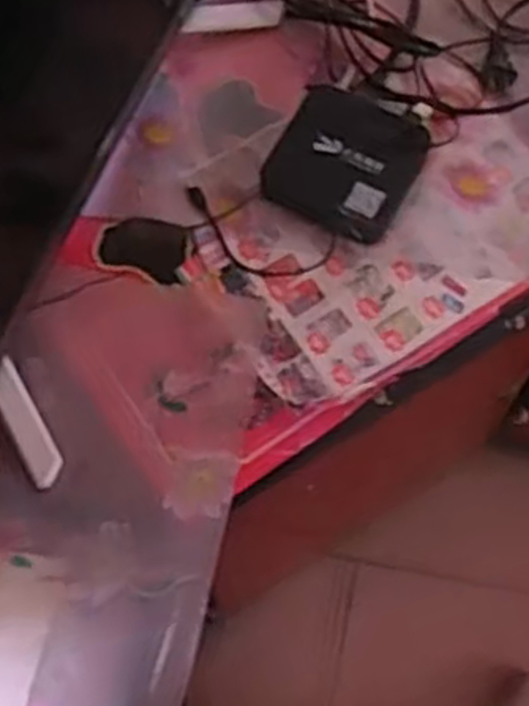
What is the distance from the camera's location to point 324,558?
51.17 inches

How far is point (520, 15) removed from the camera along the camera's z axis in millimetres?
762

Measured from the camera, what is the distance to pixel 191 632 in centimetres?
63.5

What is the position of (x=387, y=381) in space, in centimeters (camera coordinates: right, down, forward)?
(8.5, 2.0, 67.4)

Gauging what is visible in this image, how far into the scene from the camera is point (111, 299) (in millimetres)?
702

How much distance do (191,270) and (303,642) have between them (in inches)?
28.93

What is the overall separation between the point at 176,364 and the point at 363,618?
2.415ft

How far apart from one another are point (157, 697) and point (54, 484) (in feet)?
0.500

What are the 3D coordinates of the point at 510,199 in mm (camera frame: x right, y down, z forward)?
(182, -113, 719)

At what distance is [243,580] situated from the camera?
1.264 meters

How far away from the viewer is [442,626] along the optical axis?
130.7 cm

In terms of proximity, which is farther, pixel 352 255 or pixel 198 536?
pixel 352 255

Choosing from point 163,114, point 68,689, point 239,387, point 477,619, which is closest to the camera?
point 68,689

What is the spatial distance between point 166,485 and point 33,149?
0.861 ft

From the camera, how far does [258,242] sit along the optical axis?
28.30 inches

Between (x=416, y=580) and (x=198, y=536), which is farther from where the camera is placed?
(x=416, y=580)

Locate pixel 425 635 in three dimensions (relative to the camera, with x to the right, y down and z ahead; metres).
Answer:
(0.216, 0.380, 1.306)

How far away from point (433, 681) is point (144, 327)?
0.814 m

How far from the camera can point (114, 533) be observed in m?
0.636

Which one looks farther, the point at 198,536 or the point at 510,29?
the point at 510,29

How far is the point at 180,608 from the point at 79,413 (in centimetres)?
14.8

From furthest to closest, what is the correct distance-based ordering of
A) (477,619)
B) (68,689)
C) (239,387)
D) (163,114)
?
(477,619) > (163,114) > (239,387) > (68,689)

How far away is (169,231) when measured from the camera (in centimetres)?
72.0
